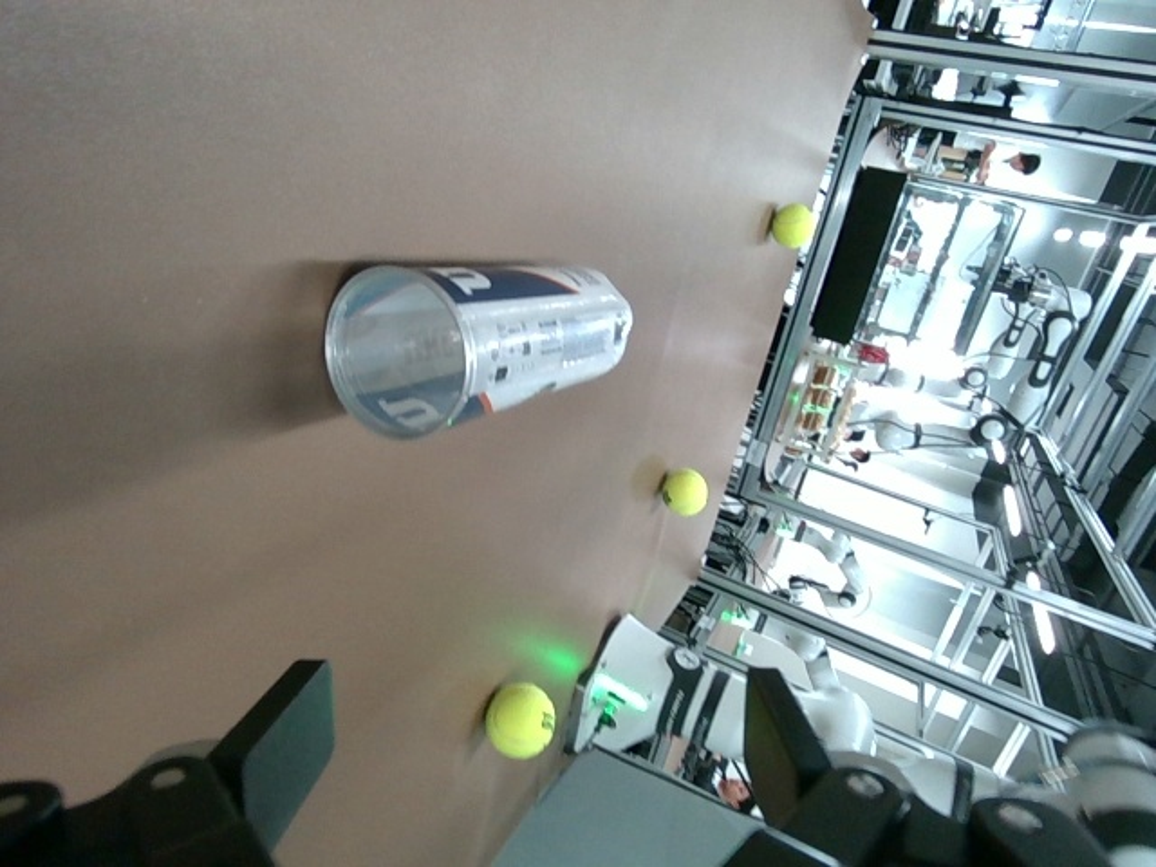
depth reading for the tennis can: 30.9 cm
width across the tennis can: 7.5 cm
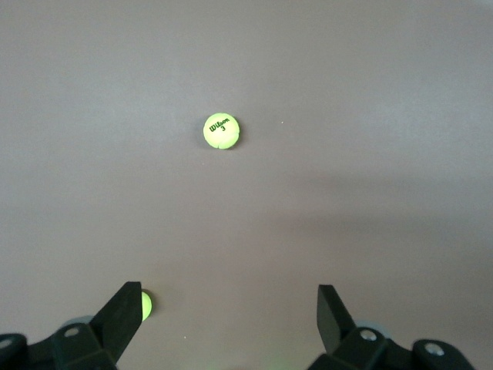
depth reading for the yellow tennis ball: 55.4 cm
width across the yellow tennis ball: 7.0 cm
